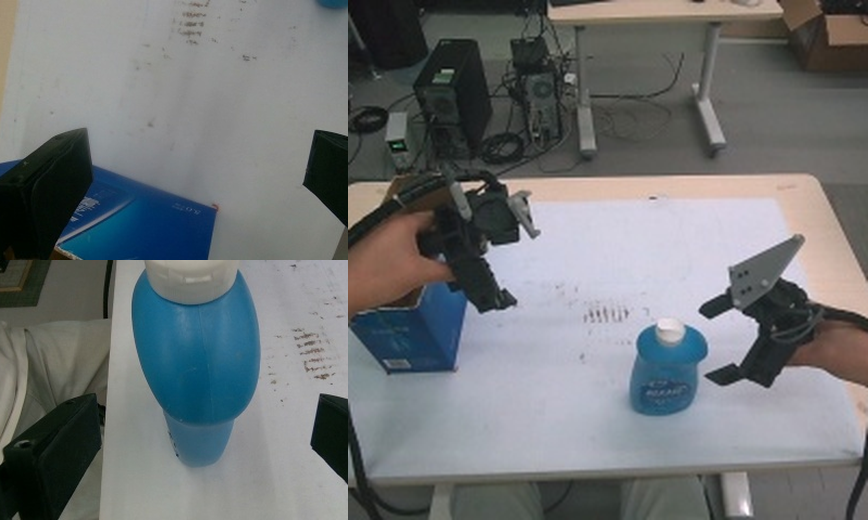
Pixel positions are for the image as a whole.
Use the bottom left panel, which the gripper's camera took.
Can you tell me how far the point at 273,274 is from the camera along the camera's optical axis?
324 mm

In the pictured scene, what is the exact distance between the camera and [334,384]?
24.8cm

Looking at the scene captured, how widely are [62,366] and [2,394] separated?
0.358 ft

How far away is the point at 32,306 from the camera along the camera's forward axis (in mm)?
1255

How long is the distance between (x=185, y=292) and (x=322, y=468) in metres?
0.22

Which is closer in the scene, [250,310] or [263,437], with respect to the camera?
[250,310]

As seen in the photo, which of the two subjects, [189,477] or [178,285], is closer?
[178,285]

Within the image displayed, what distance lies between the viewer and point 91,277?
130.8cm

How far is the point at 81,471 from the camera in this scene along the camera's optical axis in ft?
0.27

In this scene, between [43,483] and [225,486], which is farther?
[225,486]

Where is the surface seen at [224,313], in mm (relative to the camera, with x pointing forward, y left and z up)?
(82, -18, 27)

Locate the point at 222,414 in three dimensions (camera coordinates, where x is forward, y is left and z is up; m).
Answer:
(0.093, -0.019, -0.010)

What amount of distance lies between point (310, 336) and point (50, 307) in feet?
4.28

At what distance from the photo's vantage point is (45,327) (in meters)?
0.47

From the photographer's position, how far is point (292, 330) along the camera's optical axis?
0.28 meters

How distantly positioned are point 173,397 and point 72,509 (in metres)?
0.33

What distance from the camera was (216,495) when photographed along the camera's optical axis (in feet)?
0.70

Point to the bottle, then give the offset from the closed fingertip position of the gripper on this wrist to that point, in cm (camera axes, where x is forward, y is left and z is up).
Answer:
(198,352), offset (-2.8, 0.5, 2.0)
